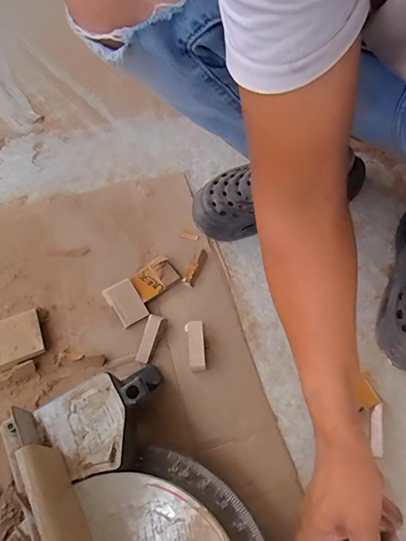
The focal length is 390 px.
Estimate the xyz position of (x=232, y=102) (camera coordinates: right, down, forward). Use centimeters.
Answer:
(2.9, -16.8, 38.7)

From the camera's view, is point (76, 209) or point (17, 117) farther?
point (17, 117)

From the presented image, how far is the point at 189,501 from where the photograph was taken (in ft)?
1.263

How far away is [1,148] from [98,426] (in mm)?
588

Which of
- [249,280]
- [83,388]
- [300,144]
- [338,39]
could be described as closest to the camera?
[338,39]

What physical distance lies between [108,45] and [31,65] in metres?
0.617

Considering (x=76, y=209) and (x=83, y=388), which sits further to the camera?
(x=76, y=209)

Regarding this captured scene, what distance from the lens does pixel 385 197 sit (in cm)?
68.1

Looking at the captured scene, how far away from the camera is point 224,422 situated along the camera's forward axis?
0.495 m

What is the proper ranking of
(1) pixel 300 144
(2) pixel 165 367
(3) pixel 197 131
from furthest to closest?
(3) pixel 197 131, (2) pixel 165 367, (1) pixel 300 144

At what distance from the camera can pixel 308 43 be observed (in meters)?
0.231

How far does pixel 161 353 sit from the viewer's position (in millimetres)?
545

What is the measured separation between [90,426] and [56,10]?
31.11 inches

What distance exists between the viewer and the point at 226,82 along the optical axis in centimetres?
36.2

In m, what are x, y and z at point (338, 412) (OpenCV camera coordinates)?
(0.126, 0.132, 0.359)

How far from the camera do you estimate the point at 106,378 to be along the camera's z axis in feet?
1.484

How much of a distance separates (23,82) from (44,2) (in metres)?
0.165

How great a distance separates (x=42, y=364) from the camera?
0.544 meters

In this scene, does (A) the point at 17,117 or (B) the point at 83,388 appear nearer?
(B) the point at 83,388

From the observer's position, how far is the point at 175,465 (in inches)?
16.86

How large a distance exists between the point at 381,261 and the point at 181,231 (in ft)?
1.073

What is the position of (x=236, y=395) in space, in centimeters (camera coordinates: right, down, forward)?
(4.4, 16.5, 51.1)

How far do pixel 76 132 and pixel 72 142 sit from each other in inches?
1.12
